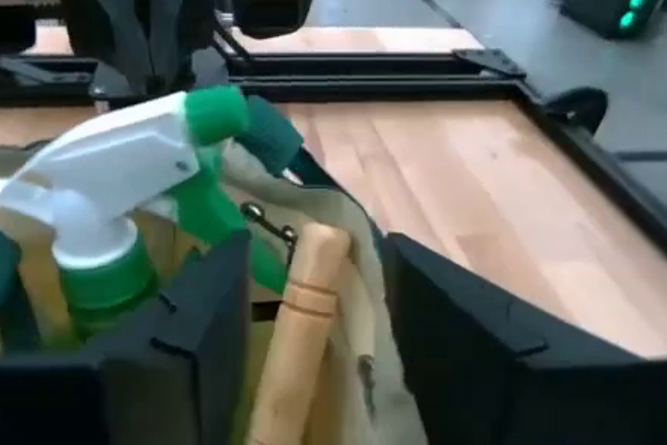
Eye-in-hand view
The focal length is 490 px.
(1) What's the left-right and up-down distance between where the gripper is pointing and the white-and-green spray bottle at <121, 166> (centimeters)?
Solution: left 5.5cm and up 0.8cm
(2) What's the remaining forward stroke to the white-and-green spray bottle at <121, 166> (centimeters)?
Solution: 3.5cm
